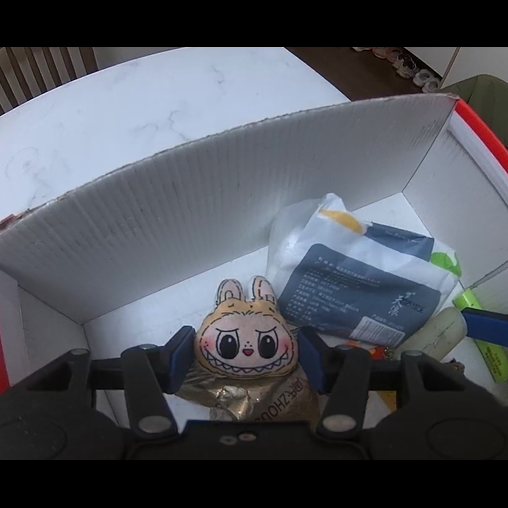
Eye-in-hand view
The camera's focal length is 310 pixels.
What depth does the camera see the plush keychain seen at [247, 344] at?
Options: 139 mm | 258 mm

139 mm

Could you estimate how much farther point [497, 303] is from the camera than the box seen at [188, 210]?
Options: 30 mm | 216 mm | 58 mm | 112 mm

30 mm

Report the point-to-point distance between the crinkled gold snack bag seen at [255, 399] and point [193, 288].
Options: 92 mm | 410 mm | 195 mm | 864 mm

92 mm

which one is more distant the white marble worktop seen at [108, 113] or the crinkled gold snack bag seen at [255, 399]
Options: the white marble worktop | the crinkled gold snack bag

the white marble worktop

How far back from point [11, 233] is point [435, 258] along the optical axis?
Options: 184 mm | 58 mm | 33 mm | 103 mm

58 mm

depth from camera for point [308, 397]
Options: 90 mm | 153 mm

153 mm

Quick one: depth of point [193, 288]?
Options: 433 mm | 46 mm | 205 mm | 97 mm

205 mm

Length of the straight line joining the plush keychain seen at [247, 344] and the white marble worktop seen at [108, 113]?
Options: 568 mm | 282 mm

282 mm

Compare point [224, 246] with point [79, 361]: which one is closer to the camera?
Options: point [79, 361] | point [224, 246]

point [79, 361]

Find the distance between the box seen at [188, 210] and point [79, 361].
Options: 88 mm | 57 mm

88 mm

